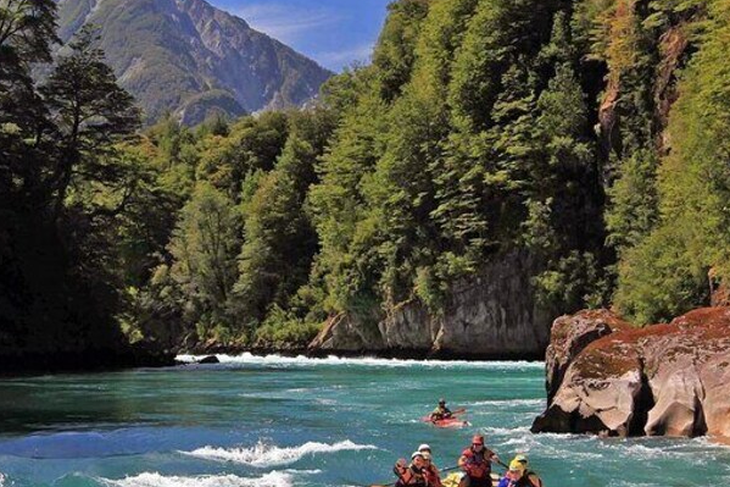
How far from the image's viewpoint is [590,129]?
2060 inches

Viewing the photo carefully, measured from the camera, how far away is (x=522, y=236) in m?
52.6

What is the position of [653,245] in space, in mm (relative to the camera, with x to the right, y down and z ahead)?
(12660, 121, 39404)

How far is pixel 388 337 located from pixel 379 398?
2978cm

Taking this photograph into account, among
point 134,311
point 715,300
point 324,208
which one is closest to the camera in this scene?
point 715,300

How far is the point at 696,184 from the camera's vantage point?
34.7 m

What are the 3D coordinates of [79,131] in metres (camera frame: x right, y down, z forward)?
(-17.27, -6.79, 53.05)

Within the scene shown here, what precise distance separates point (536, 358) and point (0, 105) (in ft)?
111

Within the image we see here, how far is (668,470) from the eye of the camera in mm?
15646

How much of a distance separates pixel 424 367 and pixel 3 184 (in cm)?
2469

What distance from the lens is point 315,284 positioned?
72.8m

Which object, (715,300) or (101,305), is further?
(101,305)

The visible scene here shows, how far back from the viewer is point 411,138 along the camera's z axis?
60.7 metres

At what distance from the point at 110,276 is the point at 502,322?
23399 millimetres

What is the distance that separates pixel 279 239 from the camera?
76.6m

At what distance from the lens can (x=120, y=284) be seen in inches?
2052

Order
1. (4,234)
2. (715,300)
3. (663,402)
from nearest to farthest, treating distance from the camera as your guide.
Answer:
(663,402)
(715,300)
(4,234)

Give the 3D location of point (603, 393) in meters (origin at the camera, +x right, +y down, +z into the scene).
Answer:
(5.40, 3.40, 20.20)

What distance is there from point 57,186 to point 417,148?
23.6 m

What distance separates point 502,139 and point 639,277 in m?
16.1

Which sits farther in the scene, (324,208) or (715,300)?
(324,208)

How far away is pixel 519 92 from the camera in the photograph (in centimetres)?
5609

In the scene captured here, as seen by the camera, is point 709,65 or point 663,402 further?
point 709,65
